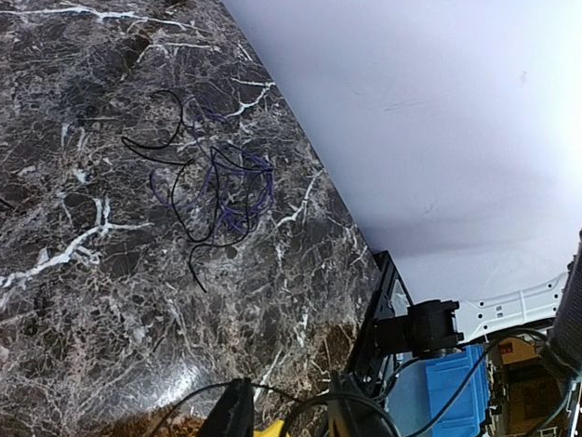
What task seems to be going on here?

Probably picking up loose wires

Depth of the point at (276, 187) from the viewer?

42.8 centimeters

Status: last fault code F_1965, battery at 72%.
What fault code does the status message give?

The fault code given is F_1965.

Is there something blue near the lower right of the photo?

Yes, a blue object

Please tell me the depth of the table located at (70, 303) as seen from the camera.

18.6 centimeters

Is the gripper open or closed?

The gripper looks open, with a gap between its two dark fingers.

